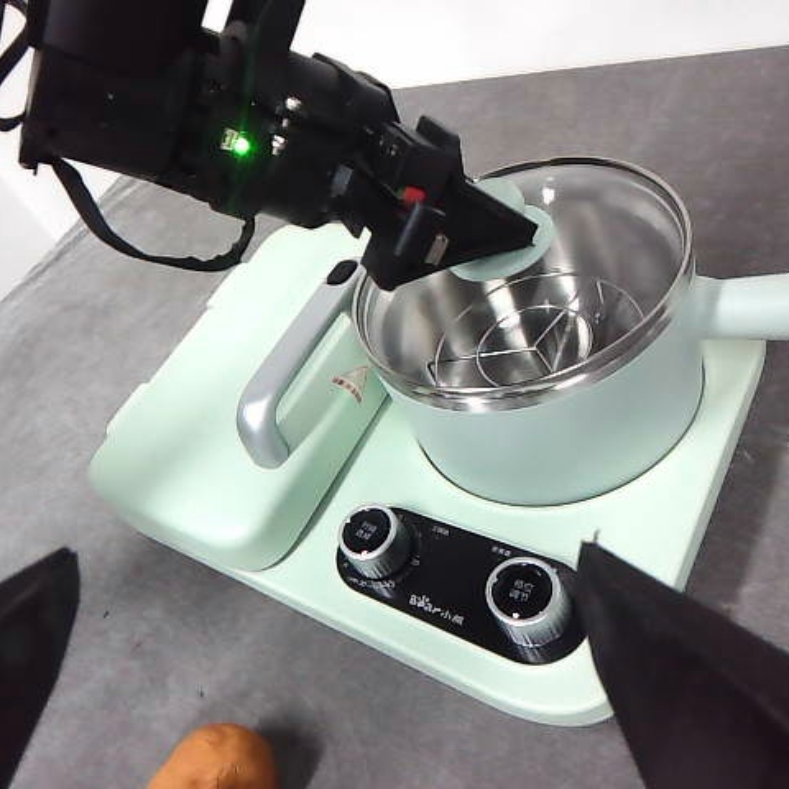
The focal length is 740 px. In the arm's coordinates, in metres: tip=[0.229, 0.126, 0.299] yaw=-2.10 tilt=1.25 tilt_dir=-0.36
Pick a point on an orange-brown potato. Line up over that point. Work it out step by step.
Orange-brown potato: pixel (221, 755)
Spot straight below the gripper: below the image
Offset right in the image ≈ -0.167 m
Offset up in the image ≈ 0.080 m
Image right, in the arm's axes = (cos(yaw), sin(yaw)) = (cos(-2.10), sin(-2.10)) = (-0.505, -0.863)
Image up, in the arm's axes = (-sin(yaw), cos(yaw)) = (0.863, -0.505)
Move = offset right * image right + offset up * image up = -0.167 * (-0.505, -0.863) + 0.080 * (0.863, -0.505) = (0.153, 0.104) m
Target = tip + move = (0.229, 0.126) + (0.153, 0.104) = (0.382, 0.230) m
Length of the move = sqrt(0.153^2 + 0.104^2) = 0.185 m
Lined up to begin with (within 0.02 m)? 0.185 >= 0.02, so no
